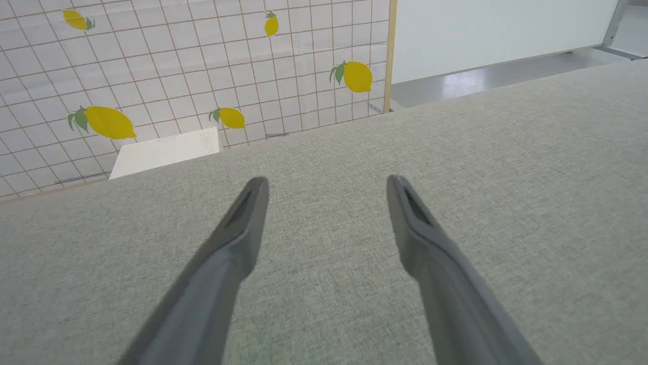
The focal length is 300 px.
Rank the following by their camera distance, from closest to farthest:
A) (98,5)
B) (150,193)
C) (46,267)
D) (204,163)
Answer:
1. (46,267)
2. (150,193)
3. (204,163)
4. (98,5)

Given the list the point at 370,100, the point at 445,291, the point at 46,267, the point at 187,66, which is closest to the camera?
the point at 445,291

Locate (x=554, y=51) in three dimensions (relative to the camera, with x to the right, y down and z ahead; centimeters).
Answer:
(94.4, -53.7, 120.0)

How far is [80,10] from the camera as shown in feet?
1.622

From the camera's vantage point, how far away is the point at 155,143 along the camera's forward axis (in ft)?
2.213

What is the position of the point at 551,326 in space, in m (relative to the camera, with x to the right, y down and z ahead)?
(0.091, 0.058, 0.123)

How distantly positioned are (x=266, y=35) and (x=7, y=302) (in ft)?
2.015

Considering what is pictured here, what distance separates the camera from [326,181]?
20.4 cm

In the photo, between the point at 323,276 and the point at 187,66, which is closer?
the point at 323,276

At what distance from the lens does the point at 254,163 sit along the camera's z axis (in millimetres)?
230

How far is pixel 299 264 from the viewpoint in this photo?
0.501ft

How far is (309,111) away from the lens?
0.773 metres

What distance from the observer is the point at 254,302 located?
13.8 centimetres

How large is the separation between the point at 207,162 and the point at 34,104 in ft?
1.940

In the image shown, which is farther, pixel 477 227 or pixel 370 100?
pixel 370 100

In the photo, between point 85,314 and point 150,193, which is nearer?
point 85,314

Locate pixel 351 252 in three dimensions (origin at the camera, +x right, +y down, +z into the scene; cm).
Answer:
(1.4, 3.5, 15.6)

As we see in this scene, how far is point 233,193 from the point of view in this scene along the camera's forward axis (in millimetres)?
204

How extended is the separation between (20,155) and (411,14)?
42.01 inches

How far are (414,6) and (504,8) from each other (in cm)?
36.6

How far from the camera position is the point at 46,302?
5.65 inches

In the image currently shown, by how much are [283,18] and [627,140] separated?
0.600 metres

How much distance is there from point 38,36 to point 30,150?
25.3 cm
